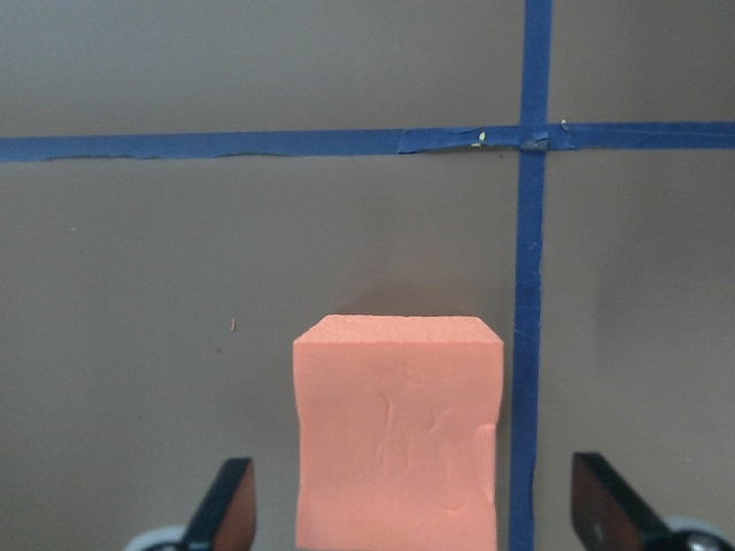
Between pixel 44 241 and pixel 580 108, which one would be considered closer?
pixel 580 108

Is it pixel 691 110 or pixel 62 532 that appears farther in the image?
pixel 62 532

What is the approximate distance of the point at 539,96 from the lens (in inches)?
7.85

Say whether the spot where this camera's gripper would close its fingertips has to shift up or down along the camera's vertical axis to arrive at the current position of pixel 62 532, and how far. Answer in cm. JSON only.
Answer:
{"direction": "down", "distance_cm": 5.1}

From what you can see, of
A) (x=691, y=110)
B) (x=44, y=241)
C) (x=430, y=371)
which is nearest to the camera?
(x=430, y=371)

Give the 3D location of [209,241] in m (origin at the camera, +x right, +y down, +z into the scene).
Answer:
(-0.064, -0.014, 0.214)

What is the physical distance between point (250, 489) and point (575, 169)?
0.515 feet

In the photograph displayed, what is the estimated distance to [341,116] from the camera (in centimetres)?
20.6

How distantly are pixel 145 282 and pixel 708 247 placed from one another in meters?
0.22

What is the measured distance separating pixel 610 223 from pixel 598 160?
0.02 metres

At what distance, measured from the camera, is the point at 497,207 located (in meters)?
0.20

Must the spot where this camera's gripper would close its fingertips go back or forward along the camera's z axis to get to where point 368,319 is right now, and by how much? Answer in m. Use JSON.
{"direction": "forward", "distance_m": 0.041}

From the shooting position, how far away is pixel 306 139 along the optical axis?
20.8 cm

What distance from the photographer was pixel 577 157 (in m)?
0.20

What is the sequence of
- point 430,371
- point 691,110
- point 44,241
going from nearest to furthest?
point 430,371 → point 691,110 → point 44,241

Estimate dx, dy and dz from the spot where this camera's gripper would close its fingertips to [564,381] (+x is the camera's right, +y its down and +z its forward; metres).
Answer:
(0.063, -0.018, 0.044)

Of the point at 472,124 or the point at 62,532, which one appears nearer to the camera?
the point at 472,124

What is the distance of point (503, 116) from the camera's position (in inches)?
7.91

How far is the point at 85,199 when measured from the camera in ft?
0.71

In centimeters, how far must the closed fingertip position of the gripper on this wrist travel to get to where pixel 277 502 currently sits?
8.4

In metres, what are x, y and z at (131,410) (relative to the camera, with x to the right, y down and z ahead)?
(-0.099, 0.055, 0.221)

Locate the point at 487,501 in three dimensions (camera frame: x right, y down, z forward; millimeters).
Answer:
(33, 63, 150)

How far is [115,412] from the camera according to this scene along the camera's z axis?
22.2 cm

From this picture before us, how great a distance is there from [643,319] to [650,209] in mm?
41

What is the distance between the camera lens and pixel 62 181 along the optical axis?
218mm

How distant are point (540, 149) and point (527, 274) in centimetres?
4.7

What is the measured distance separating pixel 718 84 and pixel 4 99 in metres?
0.28
